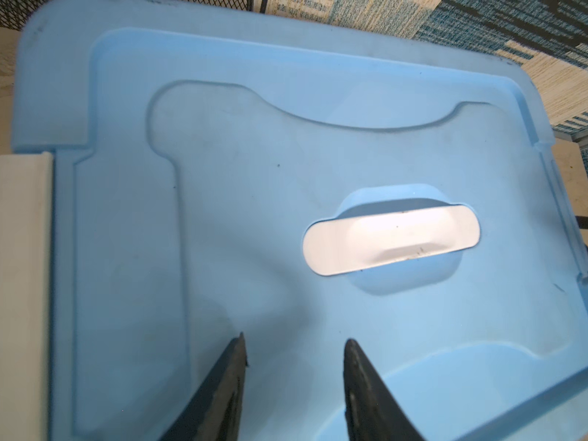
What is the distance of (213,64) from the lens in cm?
12.2

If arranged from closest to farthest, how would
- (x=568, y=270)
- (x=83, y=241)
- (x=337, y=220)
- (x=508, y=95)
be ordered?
(x=83, y=241) → (x=337, y=220) → (x=568, y=270) → (x=508, y=95)

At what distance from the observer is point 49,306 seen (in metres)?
0.086

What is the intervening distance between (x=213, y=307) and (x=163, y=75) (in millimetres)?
101

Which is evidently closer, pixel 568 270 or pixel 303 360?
pixel 303 360

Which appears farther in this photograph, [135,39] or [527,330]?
[527,330]

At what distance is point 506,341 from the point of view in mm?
144

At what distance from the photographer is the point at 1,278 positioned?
0.081 m

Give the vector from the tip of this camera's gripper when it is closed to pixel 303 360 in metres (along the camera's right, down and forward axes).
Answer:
(0.005, 0.009, 0.014)

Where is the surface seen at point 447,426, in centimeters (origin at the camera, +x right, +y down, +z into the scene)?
(7.8, 9.8, 12.9)

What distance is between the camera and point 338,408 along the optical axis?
11.0 cm

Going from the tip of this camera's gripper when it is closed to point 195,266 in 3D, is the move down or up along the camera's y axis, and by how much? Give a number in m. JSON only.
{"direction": "up", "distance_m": 0.030}

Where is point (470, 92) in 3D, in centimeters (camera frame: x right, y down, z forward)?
(13.1, -9.0, 18.1)

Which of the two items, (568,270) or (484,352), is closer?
(484,352)

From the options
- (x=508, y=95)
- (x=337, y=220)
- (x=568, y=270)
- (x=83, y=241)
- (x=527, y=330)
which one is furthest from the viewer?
(x=508, y=95)

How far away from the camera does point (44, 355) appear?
3.23 inches

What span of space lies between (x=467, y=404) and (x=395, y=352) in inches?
2.02

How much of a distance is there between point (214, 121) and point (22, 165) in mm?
71

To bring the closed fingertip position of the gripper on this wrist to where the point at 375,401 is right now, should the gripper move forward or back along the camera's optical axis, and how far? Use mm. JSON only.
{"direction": "back", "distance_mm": 31}

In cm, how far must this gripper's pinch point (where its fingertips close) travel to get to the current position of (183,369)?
4.1

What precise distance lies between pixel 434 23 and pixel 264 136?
36.0cm

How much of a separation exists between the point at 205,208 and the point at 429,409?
143 millimetres

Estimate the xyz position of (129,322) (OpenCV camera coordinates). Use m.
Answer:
(-0.061, 0.035, 0.092)

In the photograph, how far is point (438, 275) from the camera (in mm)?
140

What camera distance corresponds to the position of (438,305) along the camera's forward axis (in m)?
0.136

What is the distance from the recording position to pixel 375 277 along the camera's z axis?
12.8 cm

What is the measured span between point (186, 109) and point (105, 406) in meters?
0.113
